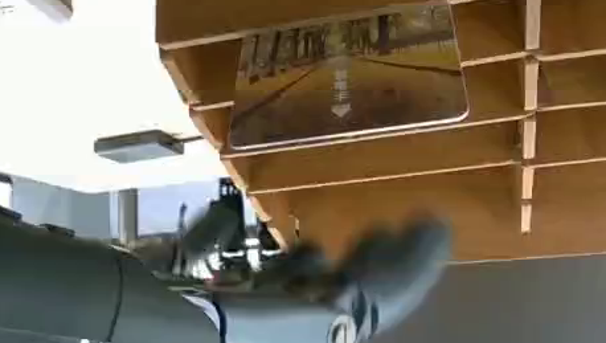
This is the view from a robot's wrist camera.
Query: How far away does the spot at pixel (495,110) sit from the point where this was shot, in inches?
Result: roughly 6.9 in
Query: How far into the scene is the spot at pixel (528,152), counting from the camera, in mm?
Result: roughly 188 mm
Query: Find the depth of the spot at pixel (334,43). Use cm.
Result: roughly 14.1 cm
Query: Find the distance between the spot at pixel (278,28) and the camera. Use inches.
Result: roughly 5.8 in
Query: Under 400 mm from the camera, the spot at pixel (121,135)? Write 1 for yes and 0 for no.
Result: 0
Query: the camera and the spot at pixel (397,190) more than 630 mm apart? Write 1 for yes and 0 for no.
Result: 0
